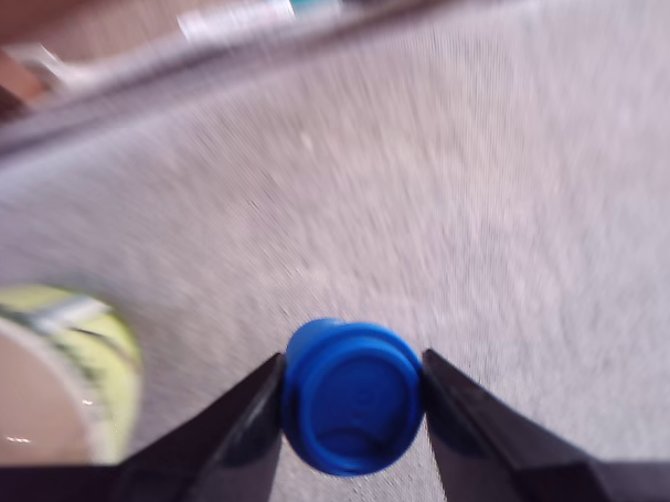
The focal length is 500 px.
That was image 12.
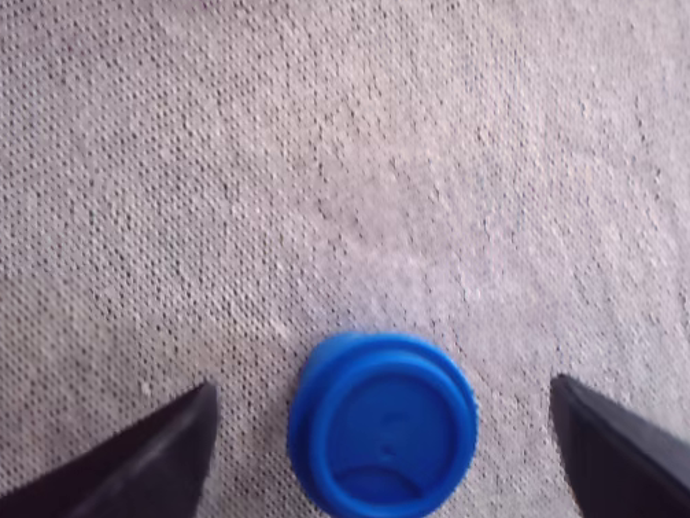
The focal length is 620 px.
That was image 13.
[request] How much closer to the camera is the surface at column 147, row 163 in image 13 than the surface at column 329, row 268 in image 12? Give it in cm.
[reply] 7.6 centimetres
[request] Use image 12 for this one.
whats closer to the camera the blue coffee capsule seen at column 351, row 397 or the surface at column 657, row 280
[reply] The blue coffee capsule seen at column 351, row 397
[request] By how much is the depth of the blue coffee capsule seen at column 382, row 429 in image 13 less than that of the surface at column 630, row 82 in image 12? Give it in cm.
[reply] 11.4 centimetres
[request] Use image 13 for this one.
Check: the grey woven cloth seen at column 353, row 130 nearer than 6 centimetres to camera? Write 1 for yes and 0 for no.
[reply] 0
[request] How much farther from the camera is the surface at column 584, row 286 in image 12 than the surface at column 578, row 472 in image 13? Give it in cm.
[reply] 11.8 centimetres
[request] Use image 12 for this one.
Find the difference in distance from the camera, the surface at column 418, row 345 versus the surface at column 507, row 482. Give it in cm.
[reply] 14.8 centimetres
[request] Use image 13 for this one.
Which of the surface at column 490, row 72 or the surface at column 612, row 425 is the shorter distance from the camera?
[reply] The surface at column 612, row 425
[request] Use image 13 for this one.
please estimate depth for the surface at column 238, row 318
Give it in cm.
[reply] 14.5 centimetres
